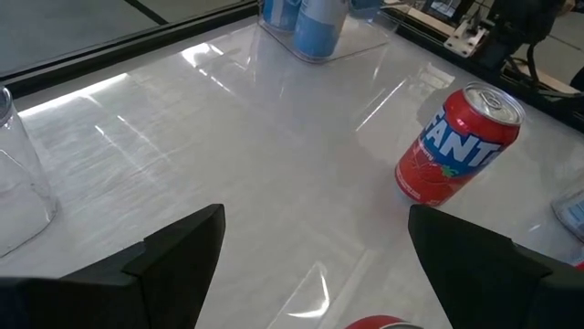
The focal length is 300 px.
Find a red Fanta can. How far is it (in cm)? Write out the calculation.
Location: (471, 131)
Edge pixels: (433, 119), (482, 169)
Apparent span = sqrt((482 - 433)**2 + (169 - 119)**2) = 70 px
Real span ~ 6.1 cm
Distance from the camera = focal length * real span / apparent span = 300 * 6.1 / 70 = 26.1 cm
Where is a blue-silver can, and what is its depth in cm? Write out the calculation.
Location: (327, 23)
Edge pixels: (298, 20), (340, 32)
Apparent span = sqrt((340 - 298)**2 + (32 - 20)**2) = 44 px
Real span ~ 6.3 cm
Distance from the camera = focal length * real span / apparent span = 300 * 6.3 / 44 = 43.0 cm
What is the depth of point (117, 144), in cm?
28.3
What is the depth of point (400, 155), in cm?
36.0
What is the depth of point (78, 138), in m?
0.278
